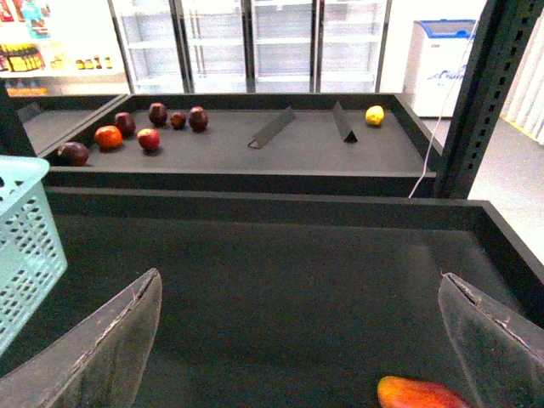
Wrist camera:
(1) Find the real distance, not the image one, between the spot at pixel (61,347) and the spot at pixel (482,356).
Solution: 0.095 meters
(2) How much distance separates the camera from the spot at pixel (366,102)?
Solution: 1.474 meters
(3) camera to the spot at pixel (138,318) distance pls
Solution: 0.083 meters
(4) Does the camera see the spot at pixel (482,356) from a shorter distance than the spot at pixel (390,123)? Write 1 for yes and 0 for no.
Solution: 1
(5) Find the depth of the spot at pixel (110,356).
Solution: 0.073 meters
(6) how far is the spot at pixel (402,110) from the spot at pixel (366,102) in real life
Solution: 0.201 meters
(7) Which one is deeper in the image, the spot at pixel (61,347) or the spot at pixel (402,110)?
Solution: The spot at pixel (402,110)
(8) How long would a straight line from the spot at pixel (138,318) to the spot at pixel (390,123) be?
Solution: 1.401 meters
